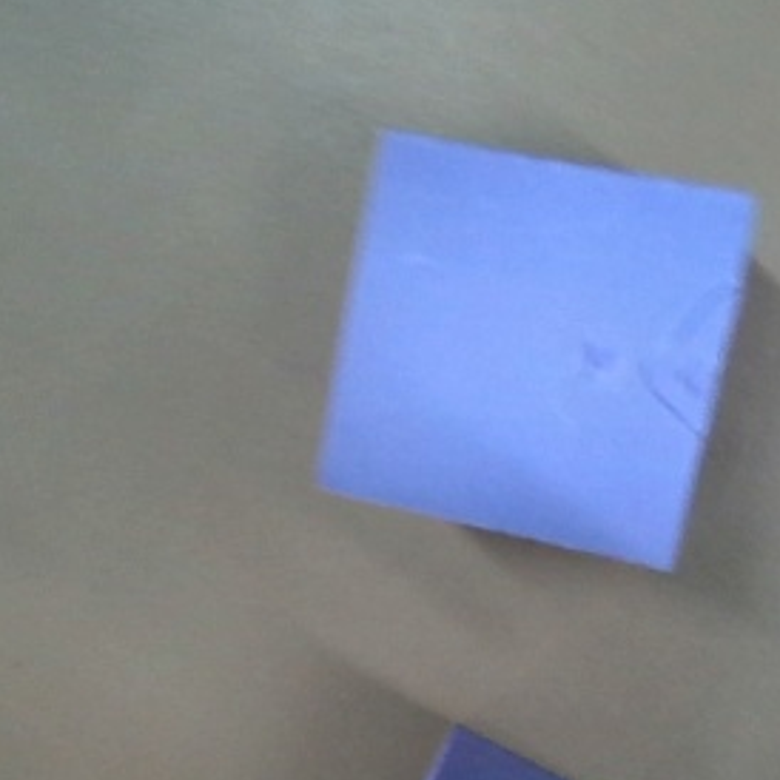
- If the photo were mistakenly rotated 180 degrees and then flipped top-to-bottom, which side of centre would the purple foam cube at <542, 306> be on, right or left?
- Left.
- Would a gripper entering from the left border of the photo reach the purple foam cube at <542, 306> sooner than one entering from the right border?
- No.
